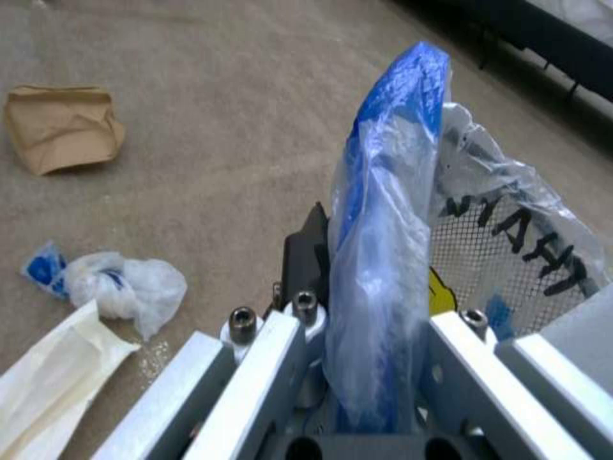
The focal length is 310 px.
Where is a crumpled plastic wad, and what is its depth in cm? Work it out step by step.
Location: (125, 287)
Edge pixels: (42, 246), (176, 311)
Size in pixels = √((176 - 42)² + (311 - 246)²) = 149 px
Real size ≈ 18.3 cm
Distance = focal length × real size / size in pixels = 310 × 18.3 / 149 = 38.1 cm
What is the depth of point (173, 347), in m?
0.401
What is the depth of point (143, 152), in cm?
59.2
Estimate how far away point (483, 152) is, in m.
0.170
